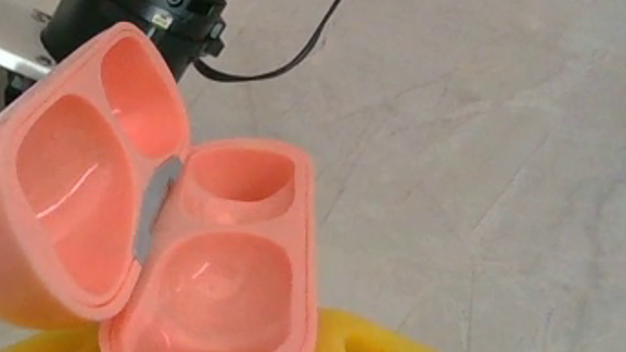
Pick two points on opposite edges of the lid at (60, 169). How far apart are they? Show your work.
Real span ≈ 2.1 cm
Opposite edges: (8, 108), (137, 260)
Apparent span = √((137 − 8)² + (260 − 108)²) = 199 px
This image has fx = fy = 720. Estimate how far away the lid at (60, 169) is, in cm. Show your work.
Distance = focal length × real span / apparent span = 720 × 2.1 / 199 = 7.6 cm
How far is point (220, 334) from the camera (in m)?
0.072
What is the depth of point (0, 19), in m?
0.274
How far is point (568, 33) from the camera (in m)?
0.511
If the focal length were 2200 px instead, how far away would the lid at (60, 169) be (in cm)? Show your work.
Distance = focal length × real span / apparent span = 2200 × 2.1 / 199 = 23.2 cm
